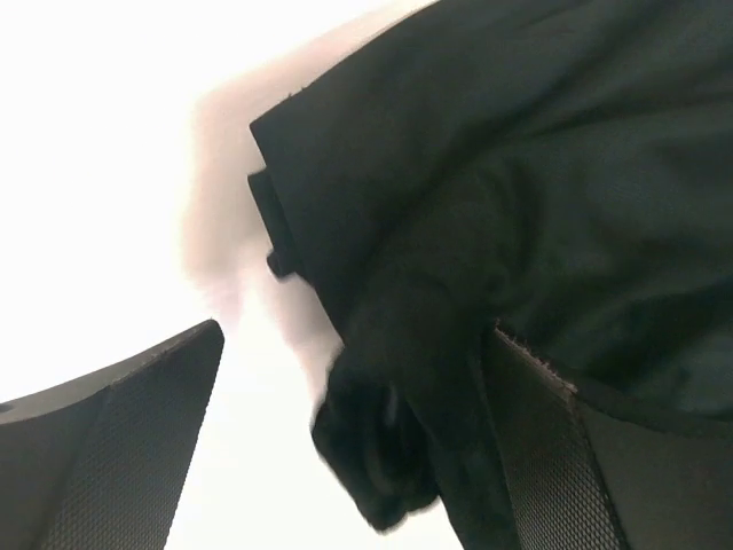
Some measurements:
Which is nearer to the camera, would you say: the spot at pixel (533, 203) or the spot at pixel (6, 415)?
The nearer one is the spot at pixel (6, 415).
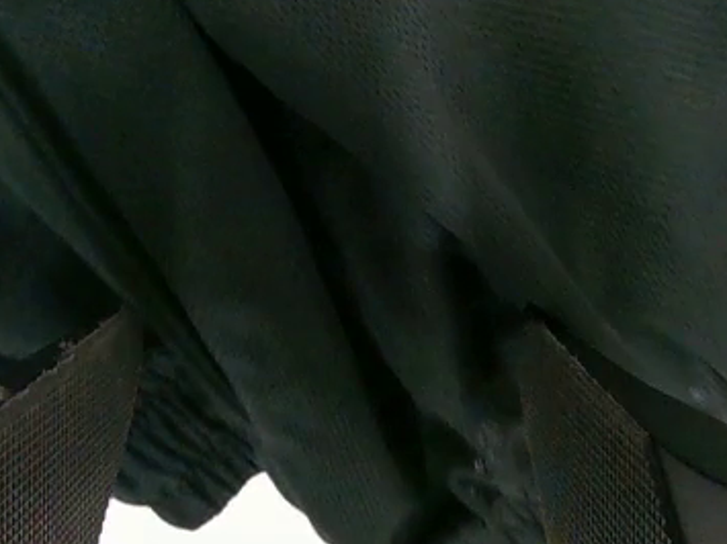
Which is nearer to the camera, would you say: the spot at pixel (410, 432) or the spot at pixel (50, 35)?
The nearer one is the spot at pixel (50, 35).
